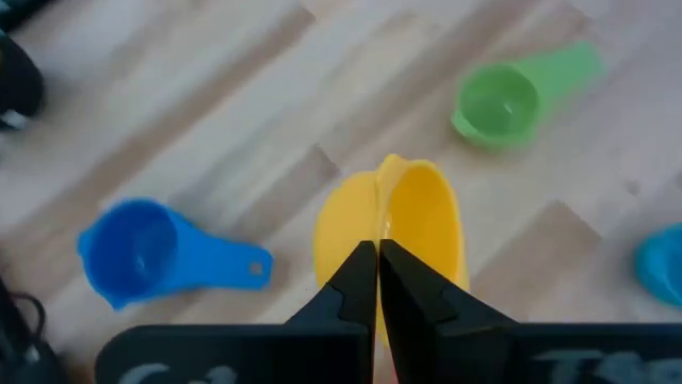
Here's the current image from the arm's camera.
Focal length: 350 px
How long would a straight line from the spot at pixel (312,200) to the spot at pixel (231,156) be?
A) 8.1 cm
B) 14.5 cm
A)
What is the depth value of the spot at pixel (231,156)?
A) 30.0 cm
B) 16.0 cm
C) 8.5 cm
A)
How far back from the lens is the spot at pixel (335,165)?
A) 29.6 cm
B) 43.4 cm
A)
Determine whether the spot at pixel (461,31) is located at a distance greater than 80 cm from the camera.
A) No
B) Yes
A)
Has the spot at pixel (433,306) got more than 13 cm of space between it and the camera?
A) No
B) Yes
A)
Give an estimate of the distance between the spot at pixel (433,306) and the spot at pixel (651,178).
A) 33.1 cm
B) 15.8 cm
A)
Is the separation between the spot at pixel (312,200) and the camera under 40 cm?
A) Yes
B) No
A)
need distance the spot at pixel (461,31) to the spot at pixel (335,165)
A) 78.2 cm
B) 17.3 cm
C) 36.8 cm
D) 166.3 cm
B)
